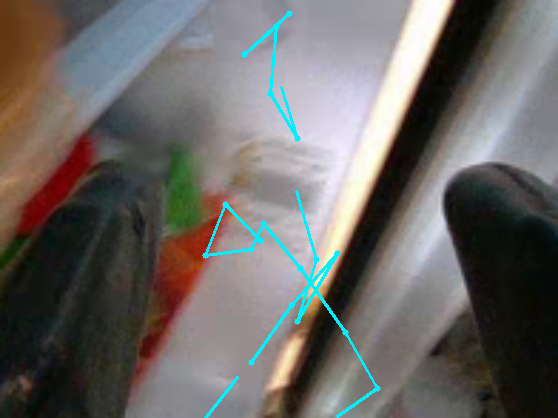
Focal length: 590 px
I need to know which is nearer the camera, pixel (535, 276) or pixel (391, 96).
pixel (535, 276)
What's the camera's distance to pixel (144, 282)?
91 mm
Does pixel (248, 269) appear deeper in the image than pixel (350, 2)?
yes
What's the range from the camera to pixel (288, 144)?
402 mm
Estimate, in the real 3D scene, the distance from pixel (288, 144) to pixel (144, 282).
317 mm
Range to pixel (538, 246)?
76 mm
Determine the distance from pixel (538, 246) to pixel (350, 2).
277 mm
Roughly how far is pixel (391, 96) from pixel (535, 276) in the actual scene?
299 mm
